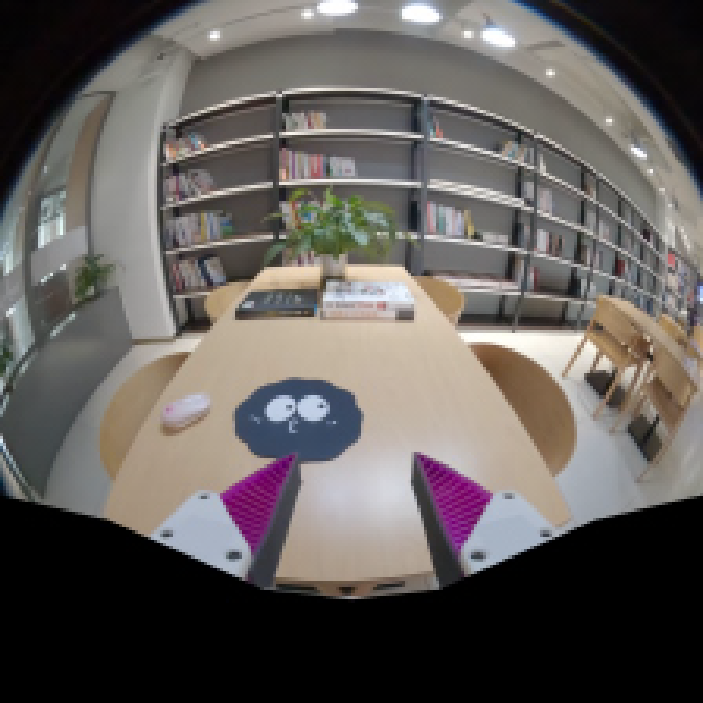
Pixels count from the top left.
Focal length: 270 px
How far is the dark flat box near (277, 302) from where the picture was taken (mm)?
Approx. 814 millimeters.
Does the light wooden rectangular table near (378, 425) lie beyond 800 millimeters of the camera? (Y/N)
N.
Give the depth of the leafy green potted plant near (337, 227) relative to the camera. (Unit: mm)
Approx. 826 millimeters.
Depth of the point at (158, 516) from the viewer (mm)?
Approx. 248 millimeters.
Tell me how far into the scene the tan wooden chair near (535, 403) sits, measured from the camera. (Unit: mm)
Approx. 582 millimeters.
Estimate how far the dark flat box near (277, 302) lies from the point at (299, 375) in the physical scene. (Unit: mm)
Approx. 351 millimeters.
